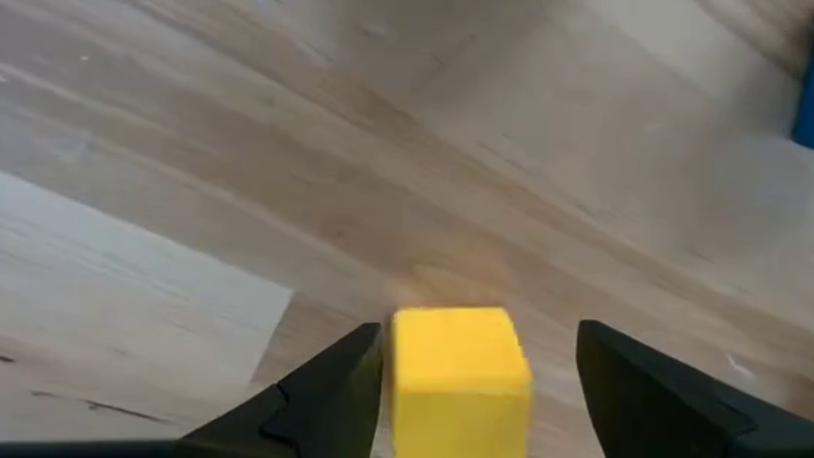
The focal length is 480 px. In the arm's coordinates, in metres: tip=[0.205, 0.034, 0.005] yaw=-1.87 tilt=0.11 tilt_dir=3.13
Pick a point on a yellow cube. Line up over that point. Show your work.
Yellow cube: pixel (458, 390)
Going straight down, the gripper lands at: (486, 339)
Error right in the picture ≈ -0.008 m
Error up in the picture ≈ -0.001 m
Picture right, in the arm's axes = (cos(yaw), sin(yaw)) = (cos(-1.87), sin(-1.87)) = (-0.295, -0.956)
Picture up, in the arm's axes = (-sin(yaw), cos(yaw)) = (0.956, -0.295)
Move = error right * picture right + error up * picture up = -0.008 * (-0.295, -0.956) + (-0.001) * (0.956, -0.295) = (0.001, 0.008) m
New position = tip + move = (0.205, 0.034) + (0.001, 0.008) = (0.206, 0.042) m
Length of the move = sqrt(0.001^2 + 0.008^2) = 0.008 m
Lined up already (within 0.02 m)? 0.008 < 0.02, so yes
